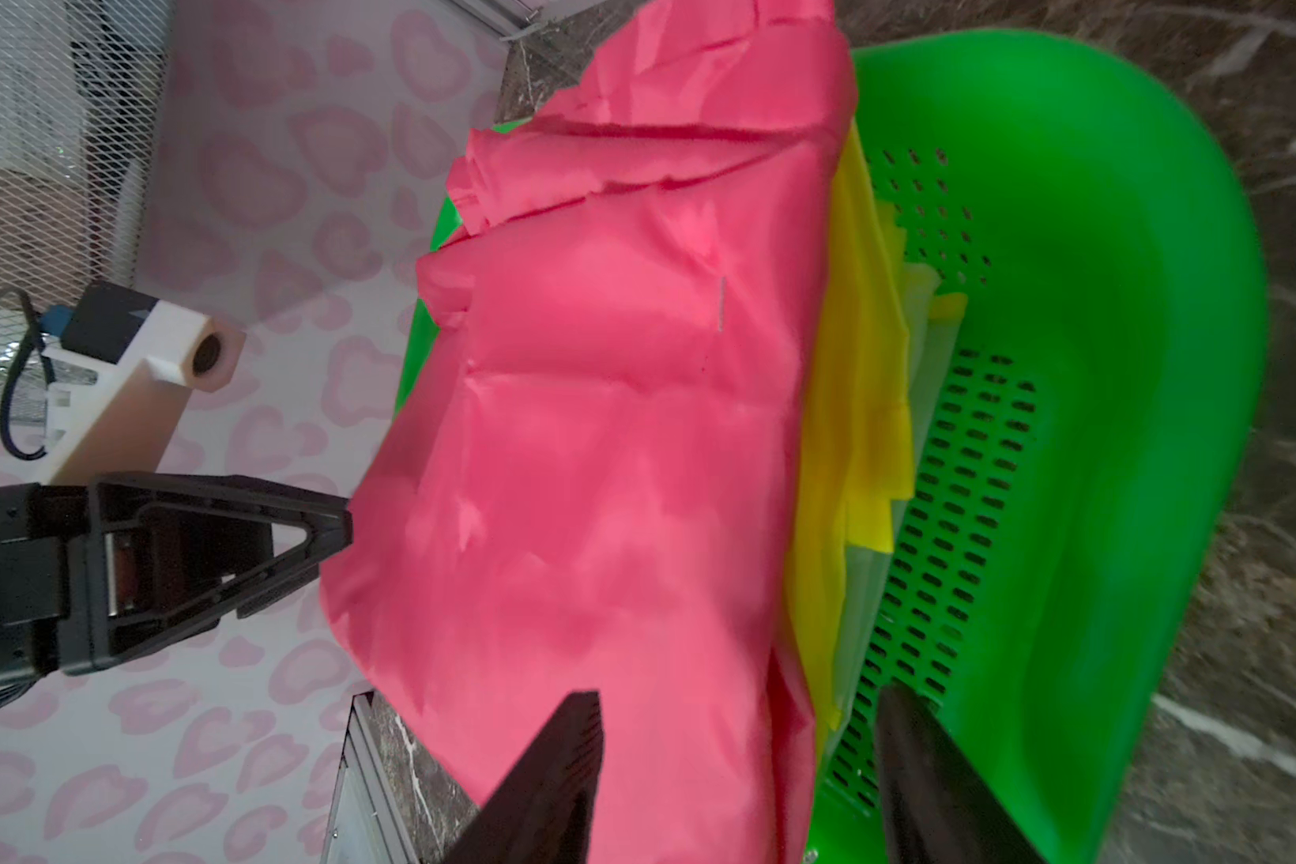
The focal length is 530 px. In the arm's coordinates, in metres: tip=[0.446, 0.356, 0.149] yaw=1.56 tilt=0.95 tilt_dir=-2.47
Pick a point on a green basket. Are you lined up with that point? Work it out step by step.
Green basket: at (1057, 179)
Spot straight below the gripper: (812, 694)
Error right in the picture ≈ 0.055 m
Error up in the picture ≈ 0.102 m
Picture right, in the arm's axes = (cos(yaw), sin(yaw)) = (cos(1.56), sin(1.56)) = (0.011, 1.000)
Picture up, in the arm's axes = (-sin(yaw), cos(yaw)) = (-1.000, 0.011)
Move = error right * picture right + error up * picture up = 0.055 * (0.011, 1.000) + 0.102 * (-1.000, 0.011) = (-0.101, 0.056) m
New position = tip + move = (0.446, 0.356) + (-0.101, 0.056) = (0.345, 0.412) m
Distance to move = sqrt((-0.101)^2 + 0.056^2) = 0.115 m
Lined up (within 0.02 m)? 0.115 >= 0.02, so no
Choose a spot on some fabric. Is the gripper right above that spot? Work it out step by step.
Fabric: at (578, 492)
Spot straight below the gripper: (812, 694)
Error right in the picture ≈ -0.061 m
Error up in the picture ≈ 0.042 m
Picture right, in the arm's axes = (cos(yaw), sin(yaw)) = (cos(1.56), sin(1.56)) = (0.011, 1.000)
Picture up, in the arm's axes = (-sin(yaw), cos(yaw)) = (-1.000, 0.011)
Move = error right * picture right + error up * picture up = -0.061 * (0.011, 1.000) + 0.042 * (-1.000, 0.011) = (-0.043, -0.061) m
New position = tip + move = (0.446, 0.356) + (-0.043, -0.061) = (0.403, 0.295) m
Distance to move = sqrt((-0.043)^2 + (-0.061)^2) = 0.075 m
Lined up (within 0.02 m)? 0.075 >= 0.02, so no
